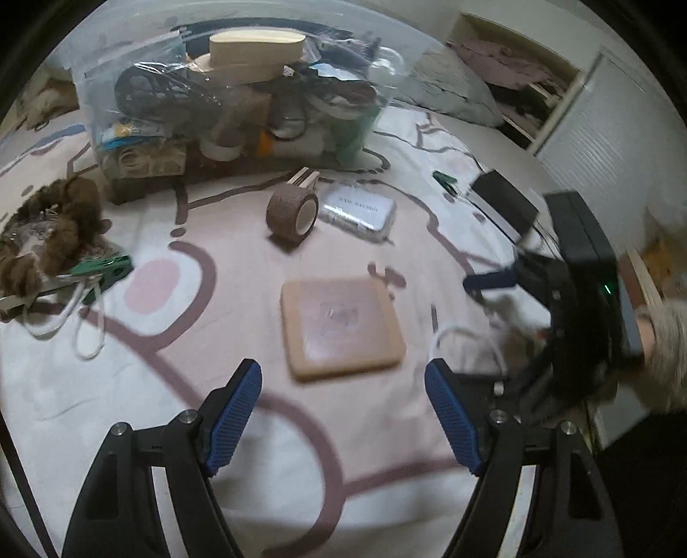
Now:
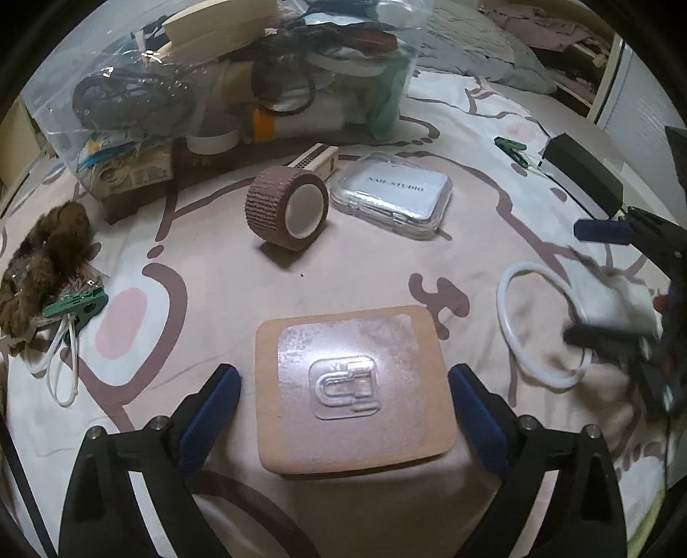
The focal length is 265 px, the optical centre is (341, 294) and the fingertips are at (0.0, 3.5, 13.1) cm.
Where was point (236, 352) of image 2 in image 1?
[261, 305]
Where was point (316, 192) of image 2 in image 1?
[313, 206]
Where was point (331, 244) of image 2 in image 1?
[317, 240]
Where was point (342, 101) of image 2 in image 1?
[322, 132]
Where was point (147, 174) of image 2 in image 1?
[164, 166]
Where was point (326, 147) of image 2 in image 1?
[312, 171]
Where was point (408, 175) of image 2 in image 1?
[367, 198]
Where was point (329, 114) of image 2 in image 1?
[312, 143]
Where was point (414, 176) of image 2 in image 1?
[371, 199]
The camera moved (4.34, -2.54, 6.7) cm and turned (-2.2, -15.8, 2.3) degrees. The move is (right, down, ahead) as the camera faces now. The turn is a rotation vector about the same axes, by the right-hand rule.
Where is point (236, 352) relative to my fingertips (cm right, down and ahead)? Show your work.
In image 1: (261, 305)
Lens distortion: small
With the camera's turn undone = (261, 305) rotated by (2.2, 15.8, -2.3) degrees = (337, 296)
Parallax in x = 337 - 236 = 101 px
Pixels from centre = 337 - 341 = -4 px
Depth = (focal length * move right - pixels from centre * move ahead) / parallax = (265 * 4.34 - (-4) * 6.7) / 101 = (1150.1 - (-26.8)) / 101 = 1176.9 / 101 = 11.7 cm
Right of the camera ~ -5.0 cm
Down from the camera ~ 2.8 cm
Offset = (right, down, depth) - fingertips = (-5.0, 2.8, 11.7) - (0.0, 3.5, 13.1) = (-5.0, -0.7, -1.4) cm
If I closed now, would that point be between the fingertips? maybe
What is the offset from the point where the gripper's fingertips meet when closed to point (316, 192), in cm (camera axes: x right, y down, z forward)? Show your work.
In image 1: (313, 206)
Lens distortion: small
With the camera's turn undone = (313, 206) rotated by (2.2, 15.8, -2.3) degrees = (383, 194)
Parallax in x = 383 - 316 = 67 px
Pixels from centre = 383 - 341 = 42 px
Depth = (focal length * move right - pixels from centre * move ahead) / parallax = (265 * 4.34 - 42 * 6.7) / 67 = (1150.1 - 281.4) / 67 = 868.7 / 67 = 13.0 cm
Right of the camera ~ -1.3 cm
Down from the camera ~ -5.3 cm
Offset = (right, down, depth) - fingertips = (-1.3, -5.3, 13.0) - (0.0, 3.5, 13.1) = (-1.3, -8.8, -0.1) cm
If I closed now, would that point be between the fingertips? no
